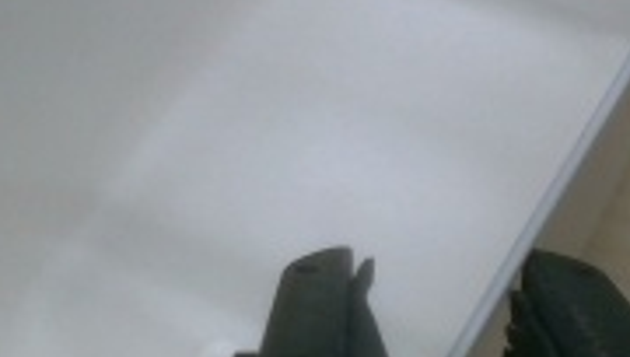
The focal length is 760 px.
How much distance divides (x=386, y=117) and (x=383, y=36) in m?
0.04

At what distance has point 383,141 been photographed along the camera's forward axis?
11.03 inches

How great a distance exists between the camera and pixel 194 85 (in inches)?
11.94

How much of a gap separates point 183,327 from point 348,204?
7.0 centimetres

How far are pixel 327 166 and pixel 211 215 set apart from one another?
0.04m

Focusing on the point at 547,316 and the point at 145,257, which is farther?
the point at 145,257

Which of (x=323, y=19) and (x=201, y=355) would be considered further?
(x=323, y=19)

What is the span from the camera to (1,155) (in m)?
0.25

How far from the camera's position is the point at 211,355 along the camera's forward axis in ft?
0.80

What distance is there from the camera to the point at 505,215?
259mm

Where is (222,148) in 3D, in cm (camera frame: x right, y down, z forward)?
(-3.4, -1.0, 28.7)

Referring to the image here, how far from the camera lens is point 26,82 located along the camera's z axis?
0.26 m

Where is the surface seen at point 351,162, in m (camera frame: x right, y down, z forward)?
(0.014, -0.005, 0.278)

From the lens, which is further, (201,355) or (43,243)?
(43,243)

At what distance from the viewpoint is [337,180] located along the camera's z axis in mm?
275

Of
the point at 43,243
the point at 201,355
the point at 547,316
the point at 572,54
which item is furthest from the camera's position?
the point at 572,54

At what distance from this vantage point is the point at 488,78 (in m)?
0.29

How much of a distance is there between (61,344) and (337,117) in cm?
12.6

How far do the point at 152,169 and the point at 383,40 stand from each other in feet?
0.34

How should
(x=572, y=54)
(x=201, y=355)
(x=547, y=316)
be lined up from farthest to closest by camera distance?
(x=572, y=54) → (x=201, y=355) → (x=547, y=316)

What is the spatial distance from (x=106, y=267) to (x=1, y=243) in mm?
34

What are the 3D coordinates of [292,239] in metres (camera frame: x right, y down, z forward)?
(-0.007, 0.021, 0.264)

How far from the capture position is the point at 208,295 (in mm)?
255
